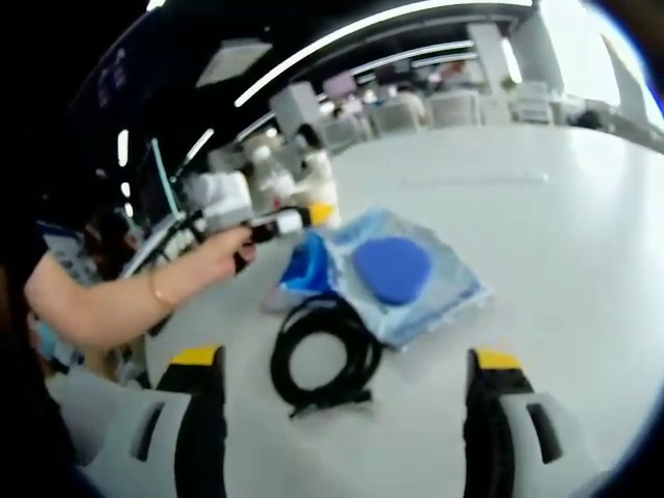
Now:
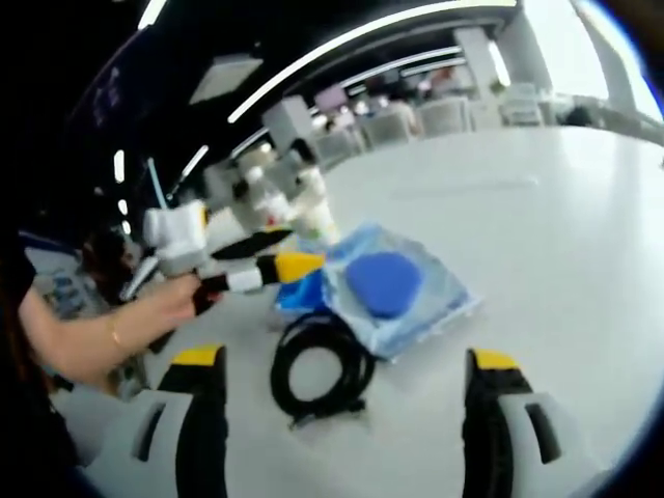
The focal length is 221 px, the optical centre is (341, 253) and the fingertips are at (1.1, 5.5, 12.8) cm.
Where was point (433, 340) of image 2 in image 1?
[444, 329]
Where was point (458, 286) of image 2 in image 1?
[470, 276]
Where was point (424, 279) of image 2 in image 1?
[435, 267]
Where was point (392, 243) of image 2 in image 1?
[401, 228]
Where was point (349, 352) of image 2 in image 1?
[354, 339]
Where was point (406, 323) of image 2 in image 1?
[415, 310]
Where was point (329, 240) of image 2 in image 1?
[336, 223]
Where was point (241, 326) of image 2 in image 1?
[243, 309]
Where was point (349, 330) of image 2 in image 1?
[355, 315]
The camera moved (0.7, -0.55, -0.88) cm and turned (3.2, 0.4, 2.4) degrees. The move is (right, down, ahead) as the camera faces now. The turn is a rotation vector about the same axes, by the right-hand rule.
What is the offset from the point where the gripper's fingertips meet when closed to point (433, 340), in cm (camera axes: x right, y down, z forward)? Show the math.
In image 1: (444, 329)
Lens distortion: noticeable, but triangulation still works here
Corrected for the turn = (444, 329) rotated by (-3.2, -0.4, -2.4) degrees = (448, 338)
Parallax in x = 448 − 433 = 15 px
Pixels from centre = 448 − 341 = 107 px
Depth = (focal length × move right − pixels from centre × move ahead) / parallax = (221 × 0.7 − 107 × (-0.88)) / 15 = (154.7 − (-94.16)) / 15 = 248.86 / 15 = 16.6 cm
Right of the camera ≈ 7.8 cm
Down from the camera ≈ 7.4 cm
From the fingertips = (right, down, depth) − fingertips = (7.8, 7.4, 16.6) − (1.1, 5.5, 12.8) = (6.7, 1.9, 3.8) cm
Between the fingers? no
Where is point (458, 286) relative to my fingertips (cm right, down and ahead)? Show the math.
In image 1: (470, 276)
Lens distortion: too large to triangulate
Depth ≈ 18.7 cm
Right of the camera ≈ 11.0 cm
Down from the camera ≈ 3.2 cm
From the fingertips = (right, down, depth) − fingertips = (11.0, 3.2, 18.7) − (1.1, 5.5, 12.8) = (9.9, -2.3, 5.9) cm
Between the fingers? no
